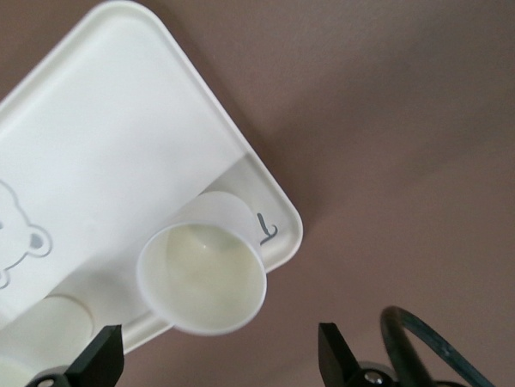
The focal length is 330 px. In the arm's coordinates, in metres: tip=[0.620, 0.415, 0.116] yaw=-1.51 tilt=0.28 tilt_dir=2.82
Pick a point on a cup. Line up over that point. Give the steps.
Cup: pixel (201, 271)
Spot straight below the gripper: (242, 229)
Error right in the image ≈ -0.030 m
Error up in the image ≈ -0.025 m
Image right, in the arm's axes = (cos(yaw), sin(yaw)) = (cos(-1.51), sin(-1.51)) = (0.061, -0.998)
Image up, in the arm's axes = (-sin(yaw), cos(yaw)) = (0.998, 0.061)
Move = error right · image right + error up · image up = -0.030 · (0.061, -0.998) + (-0.025) · (0.998, 0.061) = (-0.027, 0.028) m
Goal = tip + move = (0.620, 0.415) + (-0.027, 0.028) = (0.593, 0.443) m
Length of the move = √((-0.027)² + 0.028²) = 0.039 m
Lined up already (within 0.02 m)? 0.039 ≥ 0.02, so no
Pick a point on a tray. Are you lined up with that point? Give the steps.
Tray: pixel (113, 133)
Spot straight below the gripper: (242, 229)
Error right in the image ≈ -0.093 m
Error up in the image ≈ 0.078 m
Image right, in the arm's axes = (cos(yaw), sin(yaw)) = (cos(-1.51), sin(-1.51)) = (0.061, -0.998)
Image up, in the arm's axes = (-sin(yaw), cos(yaw)) = (0.998, 0.061)
Move = error right · image right + error up · image up = -0.093 · (0.061, -0.998) + 0.078 · (0.998, 0.061) = (0.072, 0.098) m
Goal = tip + move = (0.620, 0.415) + (0.072, 0.098) = (0.692, 0.513) m
Length of the move = √(0.072² + 0.098²) = 0.122 m
Lined up (within 0.02 m)? 0.122 ≥ 0.02, so no
